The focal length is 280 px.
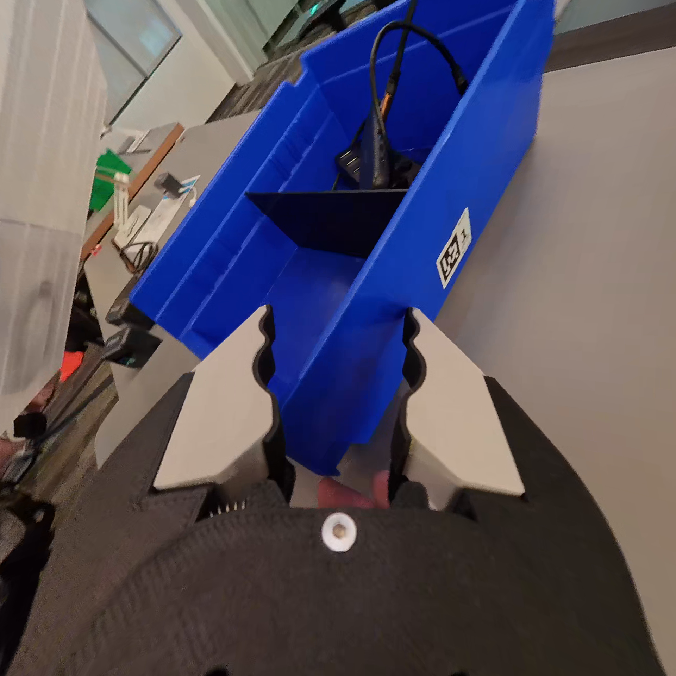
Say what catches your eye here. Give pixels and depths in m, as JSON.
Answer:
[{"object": "blue bin", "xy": [402, 263], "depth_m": 0.133}]

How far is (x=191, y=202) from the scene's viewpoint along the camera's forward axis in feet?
2.499

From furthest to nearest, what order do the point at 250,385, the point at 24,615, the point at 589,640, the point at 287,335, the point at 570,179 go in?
the point at 24,615, the point at 287,335, the point at 570,179, the point at 250,385, the point at 589,640

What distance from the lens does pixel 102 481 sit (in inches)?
2.40

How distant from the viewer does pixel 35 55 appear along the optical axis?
13.5 cm

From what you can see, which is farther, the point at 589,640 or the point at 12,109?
the point at 12,109

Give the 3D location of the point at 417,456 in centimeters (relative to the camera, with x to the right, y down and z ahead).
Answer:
(1.9, 2.9, 6.9)

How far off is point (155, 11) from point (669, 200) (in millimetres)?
5522

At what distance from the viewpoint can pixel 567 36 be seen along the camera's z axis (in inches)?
9.54

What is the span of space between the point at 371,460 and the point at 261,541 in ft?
0.464

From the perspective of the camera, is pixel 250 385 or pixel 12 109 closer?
pixel 250 385

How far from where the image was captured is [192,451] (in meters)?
0.067

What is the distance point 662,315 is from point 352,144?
278mm

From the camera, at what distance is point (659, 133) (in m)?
0.171

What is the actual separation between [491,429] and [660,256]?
15.9 cm

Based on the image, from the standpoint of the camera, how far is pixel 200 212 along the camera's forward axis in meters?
0.245

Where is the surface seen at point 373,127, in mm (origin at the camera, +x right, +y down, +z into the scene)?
(25, -153, 206)

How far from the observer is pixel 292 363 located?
0.245 metres
